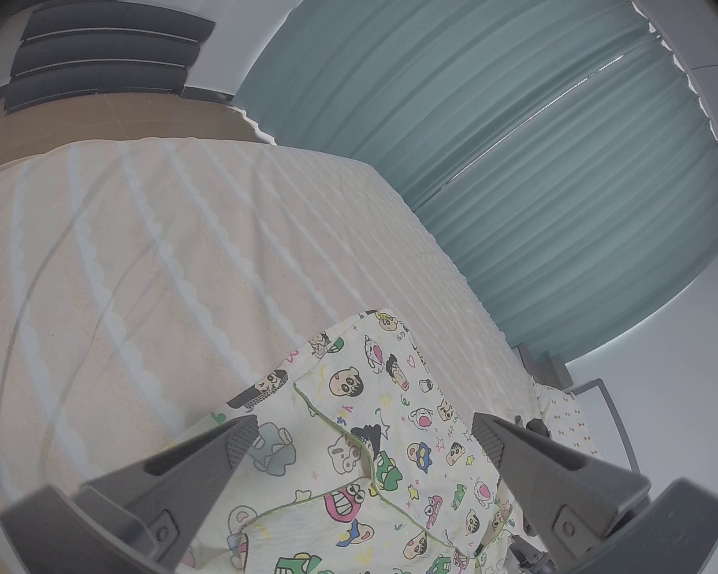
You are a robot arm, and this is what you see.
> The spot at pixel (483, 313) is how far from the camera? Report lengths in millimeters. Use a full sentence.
Seen from the camera, the spot at pixel (483, 313) lies at a depth of 1040 millimeters.
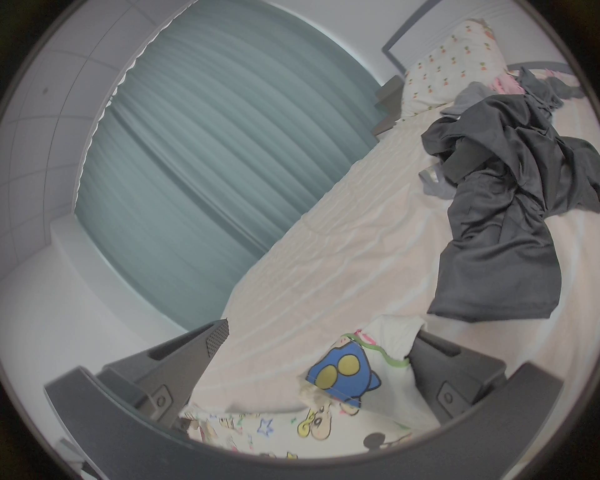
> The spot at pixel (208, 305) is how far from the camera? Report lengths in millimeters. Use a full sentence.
Seen from the camera, the spot at pixel (208, 305) lies at a depth of 1570 millimeters.
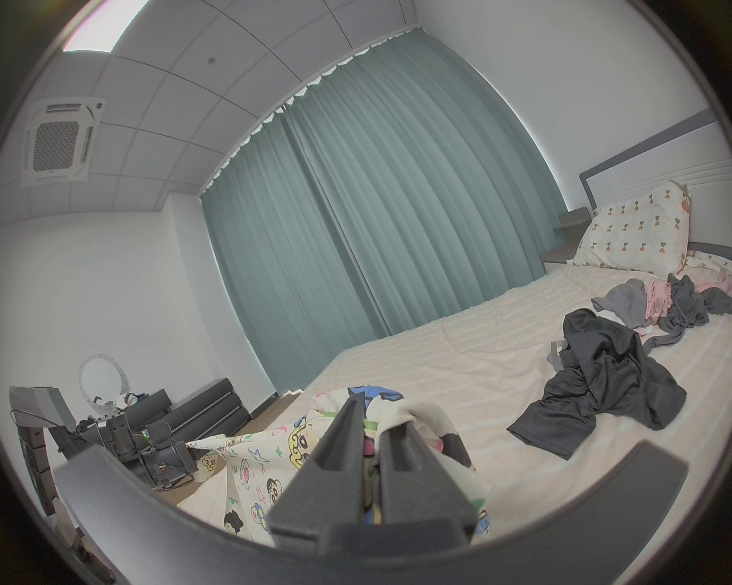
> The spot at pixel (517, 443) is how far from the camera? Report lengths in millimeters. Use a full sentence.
Seen from the camera, the spot at pixel (517, 443) lies at a depth of 252 millimeters.
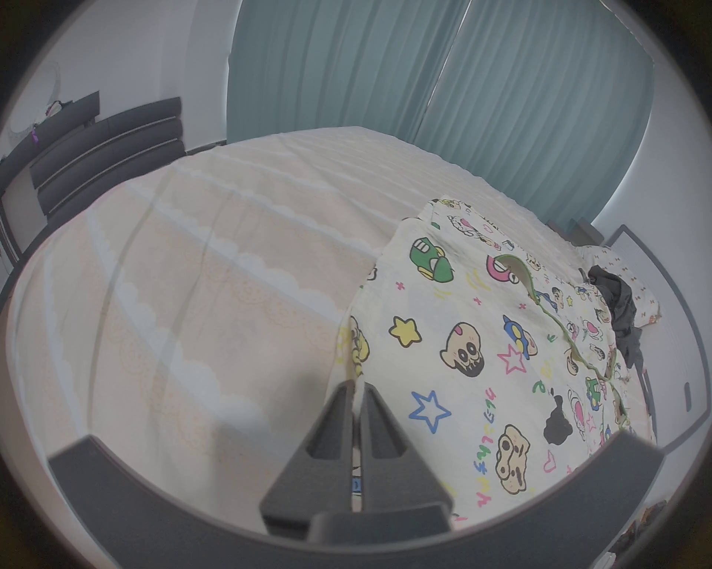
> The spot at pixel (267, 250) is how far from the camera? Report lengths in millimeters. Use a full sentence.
Seen from the camera, the spot at pixel (267, 250) lies at a depth of 141 millimeters.
